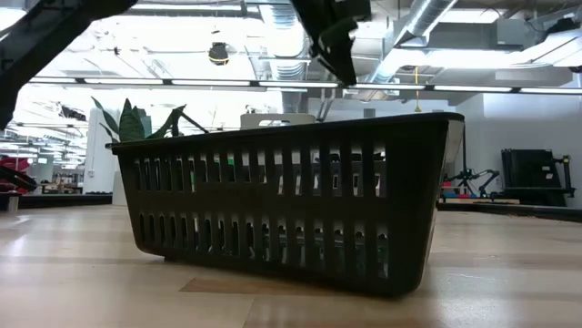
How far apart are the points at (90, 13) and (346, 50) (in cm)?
37.4
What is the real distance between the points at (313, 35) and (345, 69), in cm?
7.5
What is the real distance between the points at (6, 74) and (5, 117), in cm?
6.5
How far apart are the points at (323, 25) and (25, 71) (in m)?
0.42
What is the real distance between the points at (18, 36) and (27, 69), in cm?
4.0
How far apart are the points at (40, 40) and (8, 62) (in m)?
0.05
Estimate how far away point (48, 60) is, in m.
0.41
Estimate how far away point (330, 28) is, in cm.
41.1
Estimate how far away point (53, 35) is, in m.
0.39
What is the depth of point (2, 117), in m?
0.40
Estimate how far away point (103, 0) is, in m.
0.41
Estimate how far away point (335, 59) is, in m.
0.48
